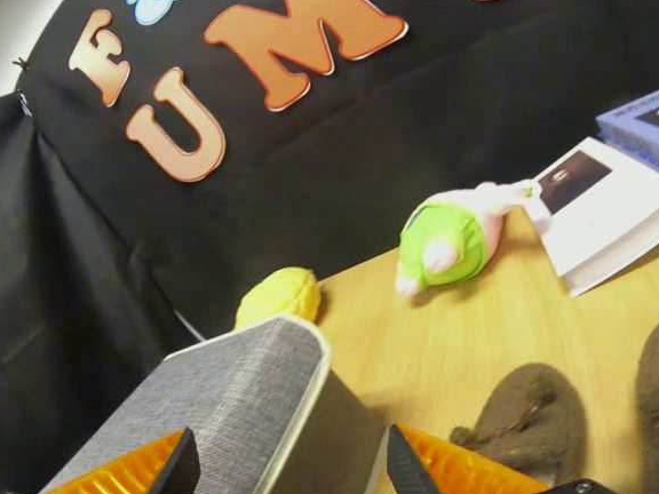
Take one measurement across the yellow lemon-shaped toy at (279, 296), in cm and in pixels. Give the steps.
True size: about 13.9 cm
Opposite edges: (242, 299), (320, 293)
Size in pixels = sqrt((320 - 242)^2 + (299 - 293)^2) = 78 px
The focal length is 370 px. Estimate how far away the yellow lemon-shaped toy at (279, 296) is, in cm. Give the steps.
Distance = focal length * true size / size in pixels = 370 * 13.9 / 78 = 65.9 cm
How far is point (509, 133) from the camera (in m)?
0.577
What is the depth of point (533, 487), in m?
0.079
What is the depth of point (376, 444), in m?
0.296
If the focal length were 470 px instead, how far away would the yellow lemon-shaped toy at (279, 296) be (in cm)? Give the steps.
Distance = focal length * true size / size in pixels = 470 * 13.9 / 78 = 83.8 cm
